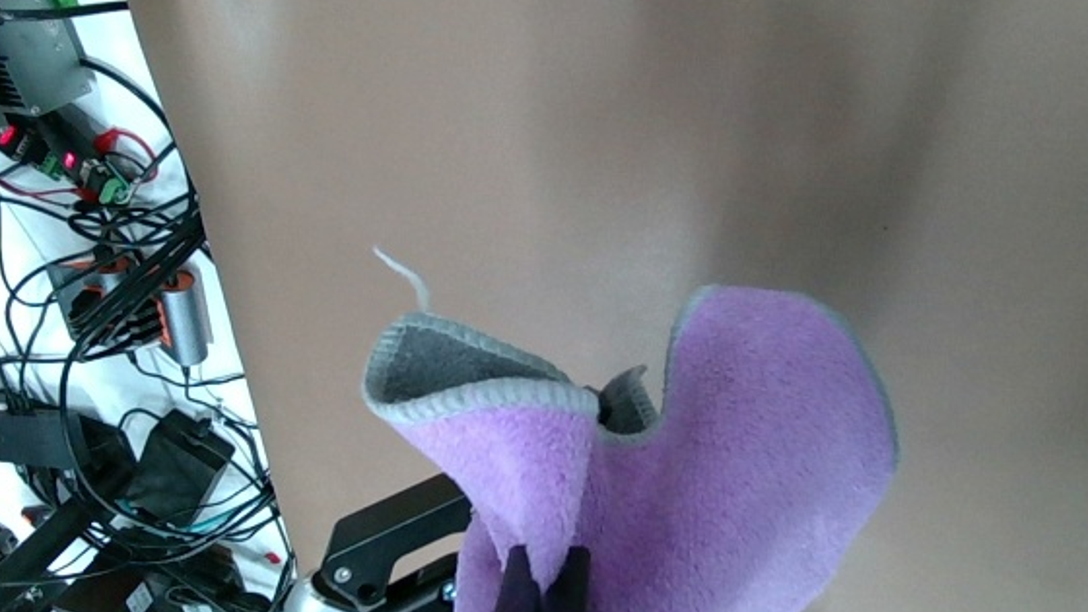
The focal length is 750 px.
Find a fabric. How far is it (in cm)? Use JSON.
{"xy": [719, 508], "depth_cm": 17.0}
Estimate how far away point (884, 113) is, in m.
0.375
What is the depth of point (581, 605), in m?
0.133
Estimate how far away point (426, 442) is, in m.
0.160
